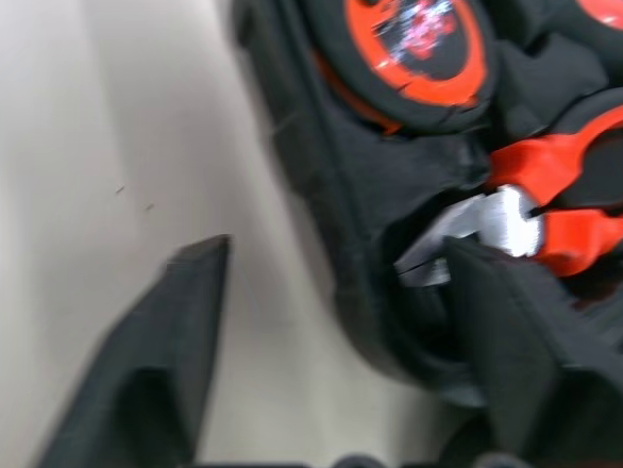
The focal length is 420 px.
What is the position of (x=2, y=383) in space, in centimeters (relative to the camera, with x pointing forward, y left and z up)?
(8.4, 6.3, -3.1)

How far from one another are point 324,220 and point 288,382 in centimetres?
4.3

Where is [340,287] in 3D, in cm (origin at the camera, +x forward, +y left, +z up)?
(11.1, -0.8, -1.4)

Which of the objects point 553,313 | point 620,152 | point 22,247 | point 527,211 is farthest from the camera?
point 620,152

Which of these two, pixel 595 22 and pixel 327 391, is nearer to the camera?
pixel 327 391

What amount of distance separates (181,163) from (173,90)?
2.2 cm

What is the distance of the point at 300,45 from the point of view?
10.2cm

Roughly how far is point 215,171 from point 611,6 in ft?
0.515

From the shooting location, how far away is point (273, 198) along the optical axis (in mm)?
117

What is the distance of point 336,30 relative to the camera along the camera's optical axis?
105mm

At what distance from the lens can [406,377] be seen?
100 mm

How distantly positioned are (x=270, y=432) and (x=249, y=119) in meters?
0.083

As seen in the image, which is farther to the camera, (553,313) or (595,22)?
(595,22)

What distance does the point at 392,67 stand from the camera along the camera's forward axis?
109 millimetres

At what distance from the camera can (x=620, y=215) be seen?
134mm

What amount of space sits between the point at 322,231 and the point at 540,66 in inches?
3.65

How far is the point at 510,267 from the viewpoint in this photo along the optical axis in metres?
0.083

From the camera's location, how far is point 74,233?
0.096 meters

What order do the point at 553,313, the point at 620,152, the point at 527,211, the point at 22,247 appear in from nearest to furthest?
the point at 553,313 < the point at 22,247 < the point at 527,211 < the point at 620,152

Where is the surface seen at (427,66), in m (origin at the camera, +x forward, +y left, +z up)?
(0.114, -0.032, 0.046)

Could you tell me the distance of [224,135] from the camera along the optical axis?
116 millimetres

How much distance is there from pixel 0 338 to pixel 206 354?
45 mm
